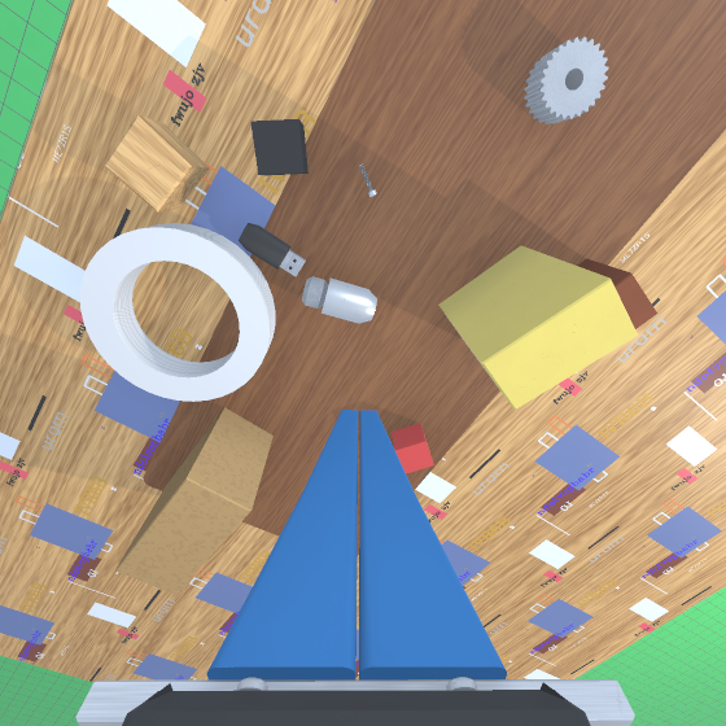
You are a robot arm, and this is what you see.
Prompt: Robot, how far up or down in your own frame do you need to shift to line up with the plug located at (340, 300) (meters)? Leave out the unit. Use signs: + is down.
Response: -0.024

Prompt: How close are the fingertips to the box located at (537, 322), distance-wise (meters)? Leave out the unit.
Response: 0.094

Prompt: How far is it from the fingertips to the cube located at (280, 147) (meters)? Leave out the unit.
Response: 0.150

Prompt: Along the gripper's pointing direction, would the plug located at (340, 300) lie beyond a 0.2 m advance?
Response: No

Prompt: depth of the spot at (44, 374)
Report lengths in meters. Leave out the unit.
Response: 0.277

Prompt: What's the along-axis gap between the gripper tips and the block located at (412, 447) (meters)? Leave out the unit.
Response: 0.099

